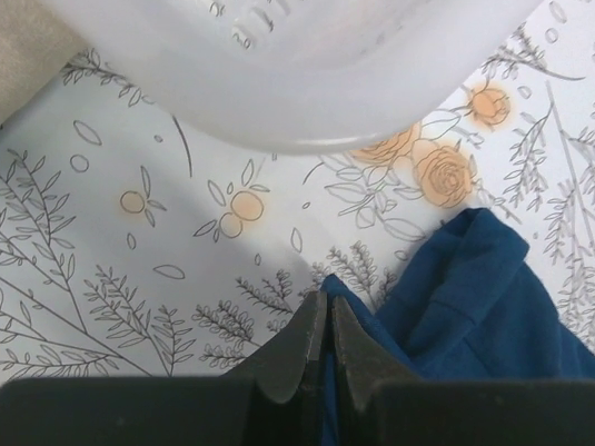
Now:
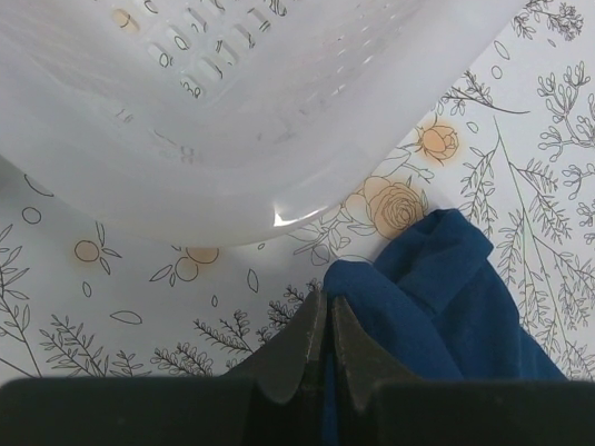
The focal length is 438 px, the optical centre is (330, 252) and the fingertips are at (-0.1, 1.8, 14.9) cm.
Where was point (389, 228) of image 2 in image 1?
[436, 194]
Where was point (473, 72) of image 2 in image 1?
[527, 34]
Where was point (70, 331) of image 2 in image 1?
[114, 283]
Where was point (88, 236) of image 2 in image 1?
[134, 186]
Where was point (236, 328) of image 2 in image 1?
[278, 289]
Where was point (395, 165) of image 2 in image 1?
[444, 128]
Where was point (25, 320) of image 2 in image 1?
[70, 270]
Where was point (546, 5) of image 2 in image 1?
out of view
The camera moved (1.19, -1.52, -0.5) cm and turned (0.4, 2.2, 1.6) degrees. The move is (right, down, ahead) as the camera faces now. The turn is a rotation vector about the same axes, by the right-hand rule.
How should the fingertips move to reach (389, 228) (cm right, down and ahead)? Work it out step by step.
In image 1: (436, 194)
Lens distortion: small
With the camera's turn undone = (436, 194) rotated by (-0.4, -2.2, -1.6) degrees = (417, 195)
Shift in y = 195 - 228 = -33 px
Pixels from centre = 195 - 252 = -57 px
Depth = (focal length * move down - pixels from centre * move ahead) / shift = (438 * (-1.52) - (-57) * (-0.5)) / (-33) = (-665.76 - 28.5) / (-33) = -694.26 / (-33) = 21.0 cm
Right of the camera = (x - centre x) * depth / focal length = (389 - 330) * 21.0 / 438 = 2.8 cm
Down from the camera = (y - centre y) * depth / focal length = (228 - 252) * 21.0 / 438 = -1.2 cm
Offset = (right, down, depth) - fingertips = (2.8, -1.2, 21.0) - (-0.1, 1.8, 14.9) = (2.9, -3.0, 6.1) cm
Between the fingers? no
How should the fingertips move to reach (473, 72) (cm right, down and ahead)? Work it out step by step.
In image 1: (527, 34)
Lens distortion: small
With the camera's turn undone = (527, 34) rotated by (-0.4, -2.2, -1.6) degrees = (501, 36)
Shift in y = 36 - 72 = -36 px
Pixels from centre = 36 - 252 = -216 px
Depth = (focal length * move down - pixels from centre * move ahead) / shift = (438 * (-1.52) - (-216) * (-0.5)) / (-36) = (-665.76 - 108) / (-36) = -773.76 / (-36) = 21.5 cm
Right of the camera = (x - centre x) * depth / focal length = (473 - 330) * 21.5 / 438 = 7.0 cm
Down from the camera = (y - centre y) * depth / focal length = (72 - 252) * 21.5 / 438 = -8.8 cm
Offset = (right, down, depth) - fingertips = (7.0, -8.8, 21.5) - (-0.1, 1.8, 14.9) = (7.1, -10.6, 6.6) cm
Between the fingers? no
